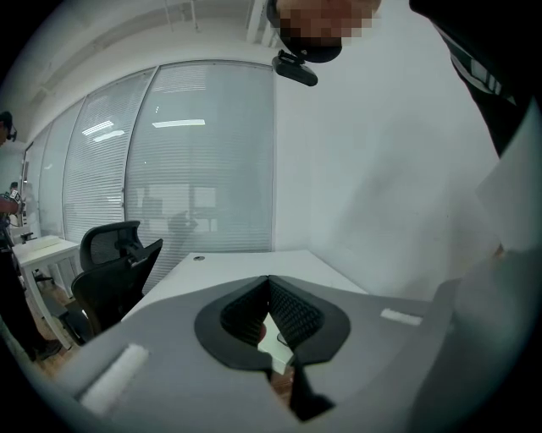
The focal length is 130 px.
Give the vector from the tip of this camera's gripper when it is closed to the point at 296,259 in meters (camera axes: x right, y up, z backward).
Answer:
(0.149, -0.201, -0.612)

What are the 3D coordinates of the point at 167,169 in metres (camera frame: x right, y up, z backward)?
(-0.675, 0.307, -0.679)

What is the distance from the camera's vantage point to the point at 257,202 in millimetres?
859

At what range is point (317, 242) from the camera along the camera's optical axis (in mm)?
825

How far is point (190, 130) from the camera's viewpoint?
690 mm

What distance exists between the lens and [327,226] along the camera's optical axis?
72.8cm

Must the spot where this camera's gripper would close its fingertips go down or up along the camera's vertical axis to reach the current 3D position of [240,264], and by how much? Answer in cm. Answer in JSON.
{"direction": "down", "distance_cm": 20.2}

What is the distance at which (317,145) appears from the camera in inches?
30.79

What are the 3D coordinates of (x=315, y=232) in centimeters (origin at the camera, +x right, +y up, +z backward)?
(31.2, -11.6, -84.9)

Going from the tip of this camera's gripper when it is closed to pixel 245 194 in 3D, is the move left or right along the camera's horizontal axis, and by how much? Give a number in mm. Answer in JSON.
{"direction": "left", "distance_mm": 174}

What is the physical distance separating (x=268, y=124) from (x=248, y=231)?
31.11 inches

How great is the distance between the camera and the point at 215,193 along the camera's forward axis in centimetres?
78.2

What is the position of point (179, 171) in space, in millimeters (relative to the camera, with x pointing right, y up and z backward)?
(-590, 293, -703)

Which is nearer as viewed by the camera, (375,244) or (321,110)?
(375,244)

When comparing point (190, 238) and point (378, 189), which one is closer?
point (378, 189)

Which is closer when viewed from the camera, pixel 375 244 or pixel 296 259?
pixel 375 244

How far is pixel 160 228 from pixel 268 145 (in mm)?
946

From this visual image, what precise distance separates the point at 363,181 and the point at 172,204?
107.7 centimetres

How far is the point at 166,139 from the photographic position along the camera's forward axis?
64.9 centimetres

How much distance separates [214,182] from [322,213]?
718 mm

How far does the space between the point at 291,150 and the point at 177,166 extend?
0.80 metres

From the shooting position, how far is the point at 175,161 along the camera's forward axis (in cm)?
68.8

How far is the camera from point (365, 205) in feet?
1.58

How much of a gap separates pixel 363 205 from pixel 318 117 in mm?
676

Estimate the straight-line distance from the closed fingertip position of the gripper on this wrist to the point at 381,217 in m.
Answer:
0.52
